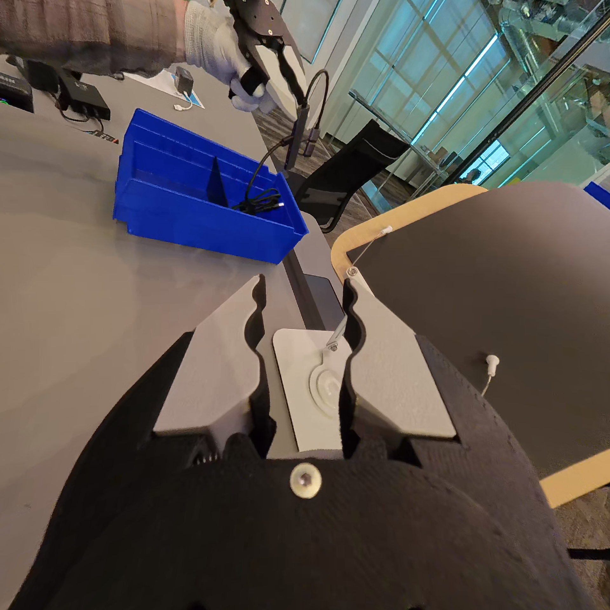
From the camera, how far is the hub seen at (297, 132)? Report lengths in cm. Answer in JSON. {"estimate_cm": 39.5}
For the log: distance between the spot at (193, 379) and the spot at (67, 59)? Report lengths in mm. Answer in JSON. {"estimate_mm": 475}
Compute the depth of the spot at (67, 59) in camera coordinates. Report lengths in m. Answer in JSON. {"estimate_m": 0.312}
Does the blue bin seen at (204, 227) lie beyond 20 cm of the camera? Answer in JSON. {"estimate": true}
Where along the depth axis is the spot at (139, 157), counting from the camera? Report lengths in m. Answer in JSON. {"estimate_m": 0.472}
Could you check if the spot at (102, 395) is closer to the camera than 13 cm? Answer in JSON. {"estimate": false}
